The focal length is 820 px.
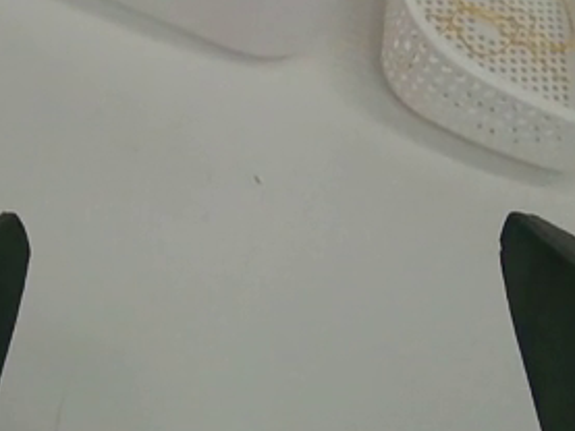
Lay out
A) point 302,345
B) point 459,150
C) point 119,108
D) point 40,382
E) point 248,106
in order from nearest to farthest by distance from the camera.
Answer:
point 40,382
point 302,345
point 119,108
point 248,106
point 459,150

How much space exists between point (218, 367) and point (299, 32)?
0.25 meters

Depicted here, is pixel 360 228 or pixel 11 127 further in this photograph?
pixel 360 228

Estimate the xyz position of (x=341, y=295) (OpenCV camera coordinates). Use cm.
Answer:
(3.4, 4.9, 52.3)

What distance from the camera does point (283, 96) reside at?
0.59 m

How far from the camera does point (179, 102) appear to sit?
1.821 feet

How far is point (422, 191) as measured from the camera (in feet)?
1.95

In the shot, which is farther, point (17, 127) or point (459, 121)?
point (459, 121)

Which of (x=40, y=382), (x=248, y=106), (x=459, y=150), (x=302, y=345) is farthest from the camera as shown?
(x=459, y=150)

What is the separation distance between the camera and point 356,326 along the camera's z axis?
515 millimetres

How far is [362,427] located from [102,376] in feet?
0.50

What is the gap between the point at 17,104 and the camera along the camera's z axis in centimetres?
50.7

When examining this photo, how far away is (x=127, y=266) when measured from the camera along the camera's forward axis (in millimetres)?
478

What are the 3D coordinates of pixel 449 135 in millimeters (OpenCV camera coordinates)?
(126, -63, 634)

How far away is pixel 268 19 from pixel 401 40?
101 millimetres

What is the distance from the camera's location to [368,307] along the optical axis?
0.53m

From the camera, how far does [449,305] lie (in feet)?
1.81

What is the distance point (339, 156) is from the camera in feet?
1.91

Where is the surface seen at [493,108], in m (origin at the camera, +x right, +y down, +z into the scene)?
(0.146, -0.076, 0.577)

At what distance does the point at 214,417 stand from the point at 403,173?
0.24 meters

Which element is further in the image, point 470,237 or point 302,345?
point 470,237

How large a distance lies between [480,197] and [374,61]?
0.452ft

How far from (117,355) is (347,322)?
0.477ft
